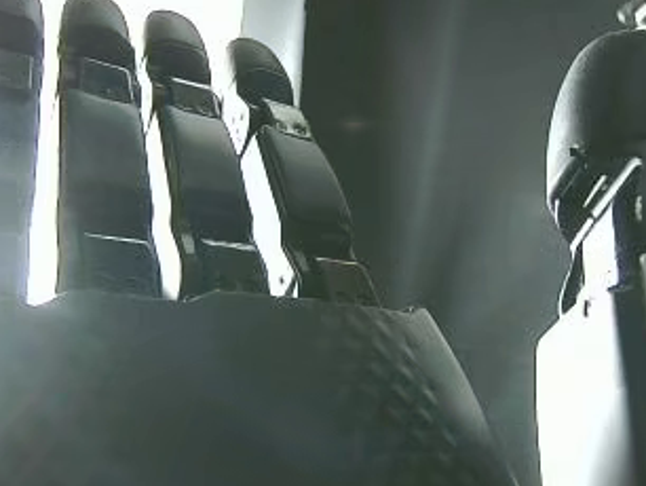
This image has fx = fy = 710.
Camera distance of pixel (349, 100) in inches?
around 36.4 inches

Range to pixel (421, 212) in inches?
around 37.2 inches

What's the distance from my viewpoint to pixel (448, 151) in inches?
around 36.0 inches

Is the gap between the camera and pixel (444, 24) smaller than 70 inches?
yes

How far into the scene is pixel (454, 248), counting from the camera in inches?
around 37.1 inches

